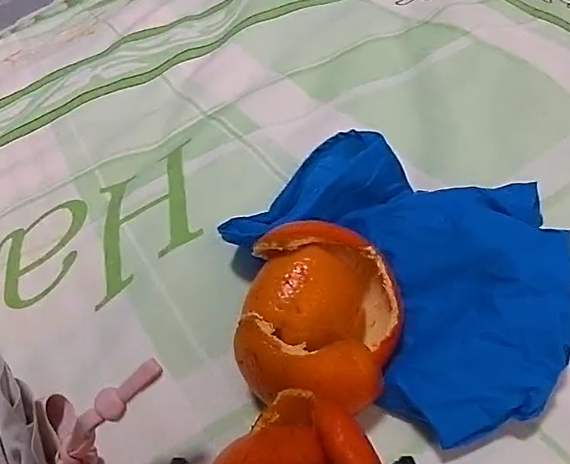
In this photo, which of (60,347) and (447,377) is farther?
(60,347)

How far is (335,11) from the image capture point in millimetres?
359

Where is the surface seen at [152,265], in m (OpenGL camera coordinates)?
(-0.053, -0.012, -0.196)

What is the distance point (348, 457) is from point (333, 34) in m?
0.29

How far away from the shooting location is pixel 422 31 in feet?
1.04

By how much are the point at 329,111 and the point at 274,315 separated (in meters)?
0.15

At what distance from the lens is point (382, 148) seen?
7.38 inches

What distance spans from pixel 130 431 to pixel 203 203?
0.10m

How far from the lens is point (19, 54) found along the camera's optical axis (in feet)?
1.43

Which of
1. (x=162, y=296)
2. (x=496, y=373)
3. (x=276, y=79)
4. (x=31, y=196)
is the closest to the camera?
(x=496, y=373)

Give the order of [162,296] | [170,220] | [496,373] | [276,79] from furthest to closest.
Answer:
[276,79], [170,220], [162,296], [496,373]

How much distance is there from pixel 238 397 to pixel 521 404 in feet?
0.28

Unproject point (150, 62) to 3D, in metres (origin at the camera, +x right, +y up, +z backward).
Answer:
(-0.098, 0.129, -0.349)

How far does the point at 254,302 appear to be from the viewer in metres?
0.14

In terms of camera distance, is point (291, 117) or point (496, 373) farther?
point (291, 117)

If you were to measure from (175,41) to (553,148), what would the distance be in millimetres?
282

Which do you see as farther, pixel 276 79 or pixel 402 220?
pixel 276 79

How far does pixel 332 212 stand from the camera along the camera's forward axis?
17.3cm

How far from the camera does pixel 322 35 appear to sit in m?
0.33

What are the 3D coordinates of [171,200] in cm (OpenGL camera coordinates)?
(-5.1, 1.5, -22.4)

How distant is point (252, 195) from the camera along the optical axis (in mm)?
218

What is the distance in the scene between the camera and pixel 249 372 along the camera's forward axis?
0.14 meters

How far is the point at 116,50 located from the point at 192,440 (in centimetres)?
34.0
